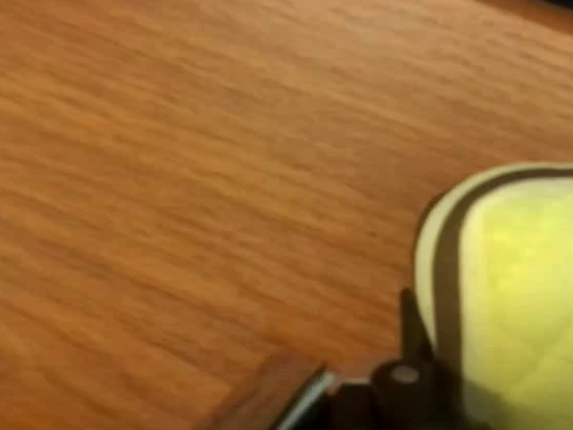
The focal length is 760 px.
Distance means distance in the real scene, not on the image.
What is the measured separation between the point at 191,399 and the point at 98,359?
0.026m

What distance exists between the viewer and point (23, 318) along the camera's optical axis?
0.211 m

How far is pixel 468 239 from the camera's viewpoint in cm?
13.0

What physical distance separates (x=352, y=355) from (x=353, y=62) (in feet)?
0.236

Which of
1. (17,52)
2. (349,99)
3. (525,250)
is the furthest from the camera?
(17,52)

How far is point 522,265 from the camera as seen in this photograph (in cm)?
12.6

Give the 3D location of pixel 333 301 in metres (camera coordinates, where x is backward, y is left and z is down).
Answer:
(-0.189, -0.012, 0.022)

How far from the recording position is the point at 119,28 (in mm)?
198

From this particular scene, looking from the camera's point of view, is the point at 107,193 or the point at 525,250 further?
the point at 107,193

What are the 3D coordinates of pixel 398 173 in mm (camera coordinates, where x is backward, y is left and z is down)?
(-183, -27, -10)

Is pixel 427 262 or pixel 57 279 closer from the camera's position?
pixel 427 262

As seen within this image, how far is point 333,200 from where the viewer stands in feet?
0.615

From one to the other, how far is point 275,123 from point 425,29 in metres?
0.043

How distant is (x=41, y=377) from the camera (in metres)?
0.211

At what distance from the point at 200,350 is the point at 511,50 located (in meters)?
0.107

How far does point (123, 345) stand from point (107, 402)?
0.017 metres

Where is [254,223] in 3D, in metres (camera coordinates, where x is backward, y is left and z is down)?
(-0.193, 0.008, 0.002)

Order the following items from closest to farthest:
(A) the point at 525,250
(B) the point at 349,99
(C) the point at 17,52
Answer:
(A) the point at 525,250
(B) the point at 349,99
(C) the point at 17,52

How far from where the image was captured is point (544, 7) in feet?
0.574

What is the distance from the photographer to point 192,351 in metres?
0.200

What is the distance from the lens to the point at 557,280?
4.88 inches

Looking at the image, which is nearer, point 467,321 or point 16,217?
point 467,321

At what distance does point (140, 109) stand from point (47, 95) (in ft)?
0.080
